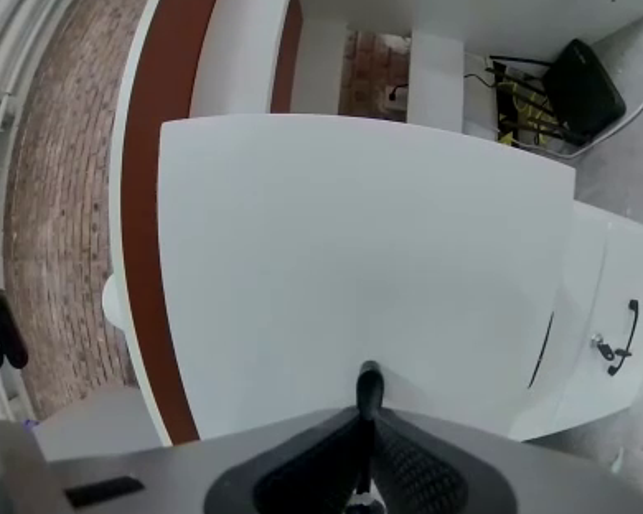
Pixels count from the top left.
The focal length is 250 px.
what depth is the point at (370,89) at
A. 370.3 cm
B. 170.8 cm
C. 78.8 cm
C
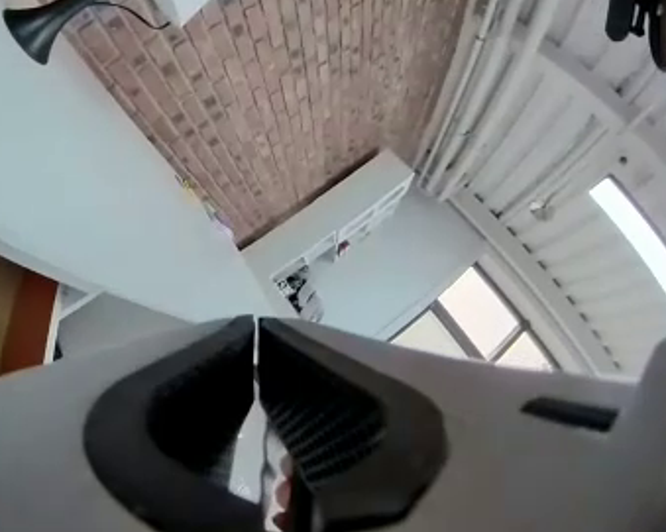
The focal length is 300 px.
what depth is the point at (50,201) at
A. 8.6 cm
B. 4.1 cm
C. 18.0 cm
C
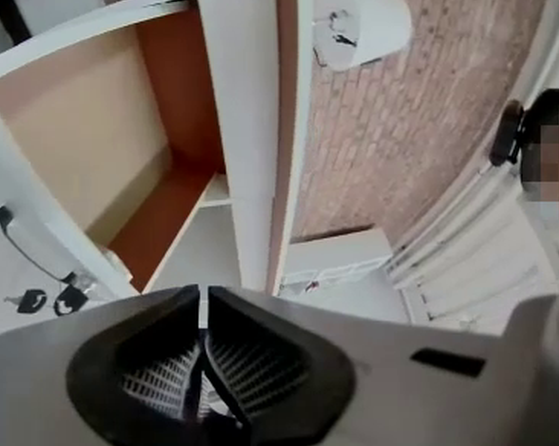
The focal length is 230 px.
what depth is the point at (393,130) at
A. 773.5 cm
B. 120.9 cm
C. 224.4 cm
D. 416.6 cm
B
